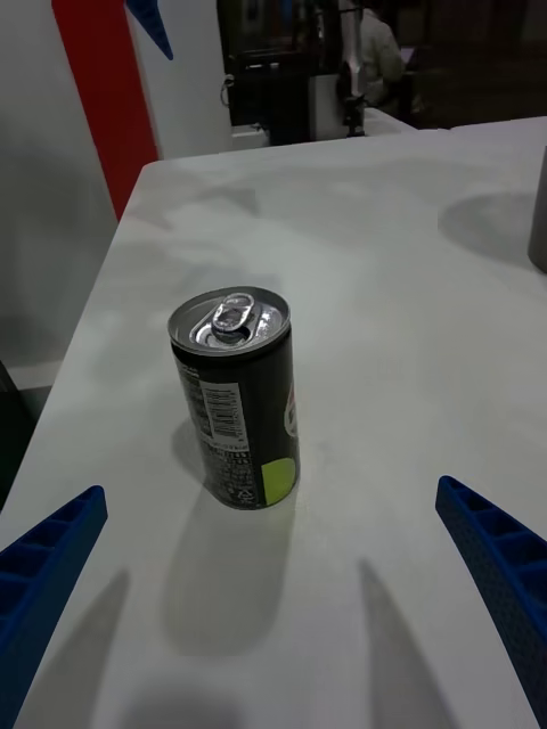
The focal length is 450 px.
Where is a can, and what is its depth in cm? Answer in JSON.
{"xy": [234, 366], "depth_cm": 17.3}
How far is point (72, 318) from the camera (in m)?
1.091
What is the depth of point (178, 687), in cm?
16.9
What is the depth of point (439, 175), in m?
0.646
